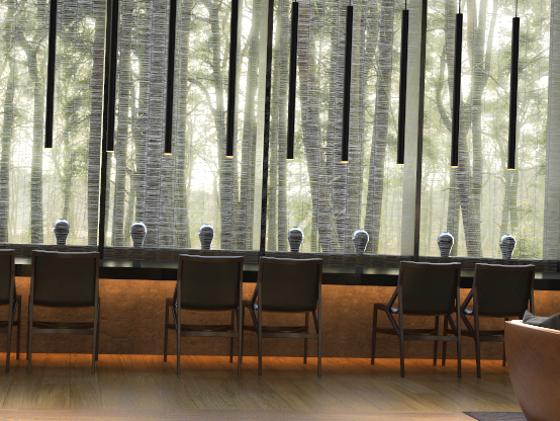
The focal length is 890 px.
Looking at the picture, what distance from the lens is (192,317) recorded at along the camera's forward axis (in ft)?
23.0

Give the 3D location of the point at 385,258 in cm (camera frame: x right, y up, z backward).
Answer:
(100, -46, -870)

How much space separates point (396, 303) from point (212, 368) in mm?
1572

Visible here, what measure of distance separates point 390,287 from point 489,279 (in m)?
0.91

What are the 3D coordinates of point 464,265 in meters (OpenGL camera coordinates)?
(1.78, -0.54, -8.89)

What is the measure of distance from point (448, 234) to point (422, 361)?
1.91 metres

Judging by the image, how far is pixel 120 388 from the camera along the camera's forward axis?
5544 mm

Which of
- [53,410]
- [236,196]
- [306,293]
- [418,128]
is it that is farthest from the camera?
[236,196]

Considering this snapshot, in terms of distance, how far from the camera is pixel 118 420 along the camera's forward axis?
4666 millimetres

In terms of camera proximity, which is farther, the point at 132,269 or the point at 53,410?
the point at 132,269

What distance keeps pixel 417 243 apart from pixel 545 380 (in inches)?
166

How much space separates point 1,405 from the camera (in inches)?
192

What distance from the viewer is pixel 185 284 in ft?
20.5

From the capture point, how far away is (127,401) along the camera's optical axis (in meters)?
5.16

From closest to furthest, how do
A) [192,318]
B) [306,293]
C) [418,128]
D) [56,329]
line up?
[56,329]
[306,293]
[192,318]
[418,128]

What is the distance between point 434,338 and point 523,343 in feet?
6.69

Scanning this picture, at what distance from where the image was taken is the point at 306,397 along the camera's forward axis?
5575 millimetres

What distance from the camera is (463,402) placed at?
5686 mm

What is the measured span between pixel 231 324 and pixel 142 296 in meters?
0.76

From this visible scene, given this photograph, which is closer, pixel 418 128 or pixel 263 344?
pixel 263 344

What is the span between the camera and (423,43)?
344 inches

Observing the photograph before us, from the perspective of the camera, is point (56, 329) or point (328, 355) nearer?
point (56, 329)

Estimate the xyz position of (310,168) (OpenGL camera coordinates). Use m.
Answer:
(0.74, 1.02, -21.95)
